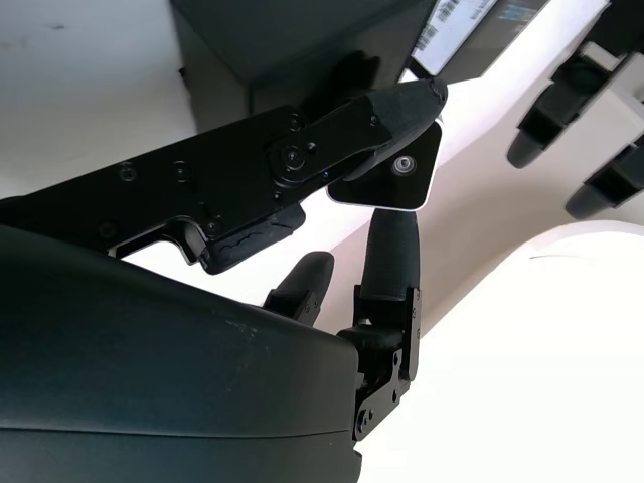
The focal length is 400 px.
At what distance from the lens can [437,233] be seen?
1.239m

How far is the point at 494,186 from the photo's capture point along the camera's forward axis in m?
1.296

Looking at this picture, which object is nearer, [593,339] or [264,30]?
[264,30]

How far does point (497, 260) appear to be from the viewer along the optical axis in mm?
1035

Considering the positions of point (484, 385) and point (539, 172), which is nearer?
point (484, 385)

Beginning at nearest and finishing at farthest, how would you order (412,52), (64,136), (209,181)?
(209,181)
(64,136)
(412,52)

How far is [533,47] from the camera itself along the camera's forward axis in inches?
22.38

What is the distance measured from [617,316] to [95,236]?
132.4 centimetres

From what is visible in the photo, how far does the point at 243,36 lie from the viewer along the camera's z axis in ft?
0.365

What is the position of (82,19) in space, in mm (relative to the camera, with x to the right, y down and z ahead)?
(-64, -58, 101)

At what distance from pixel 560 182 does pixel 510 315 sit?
0.522 metres

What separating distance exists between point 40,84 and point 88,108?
0.017 meters

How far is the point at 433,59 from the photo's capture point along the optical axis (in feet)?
0.706

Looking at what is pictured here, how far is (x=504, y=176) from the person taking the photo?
1.308 metres

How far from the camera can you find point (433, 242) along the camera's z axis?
4.045 feet

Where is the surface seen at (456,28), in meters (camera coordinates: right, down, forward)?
(0.065, -0.110, 0.202)

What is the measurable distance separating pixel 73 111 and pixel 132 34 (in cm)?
3.0

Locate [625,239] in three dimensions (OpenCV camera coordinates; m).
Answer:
(0.746, -0.006, 0.991)

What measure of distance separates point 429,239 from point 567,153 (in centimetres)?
59.6

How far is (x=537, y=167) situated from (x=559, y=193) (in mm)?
112

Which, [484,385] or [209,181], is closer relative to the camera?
[209,181]

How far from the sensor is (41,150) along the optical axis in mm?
124

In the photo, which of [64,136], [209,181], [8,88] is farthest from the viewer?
[64,136]
